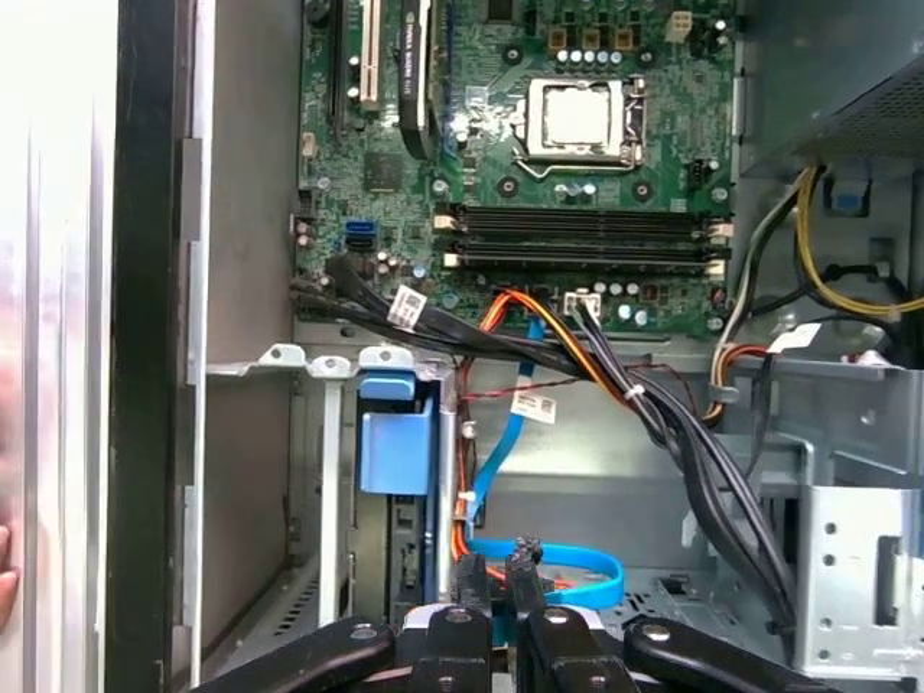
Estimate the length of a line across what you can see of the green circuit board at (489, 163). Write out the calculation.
Actual span ≈ 24.4 cm
Endpoints: (299, 160), (730, 168)
Span in pixels = √((730 − 299)² + (168 − 160)²) = 431 px
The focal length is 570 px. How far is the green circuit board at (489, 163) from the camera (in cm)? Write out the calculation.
Depth = focal length × actual span ÷ span in pixels = 570 × 24.4 ÷ 431 = 32.3 cm
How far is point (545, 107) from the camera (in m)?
0.318
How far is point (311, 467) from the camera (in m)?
0.343
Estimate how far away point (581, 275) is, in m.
0.317
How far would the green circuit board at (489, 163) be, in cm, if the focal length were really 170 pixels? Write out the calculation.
Depth = focal length × actual span ÷ span in pixels = 170 × 24.4 ÷ 431 = 9.6 cm
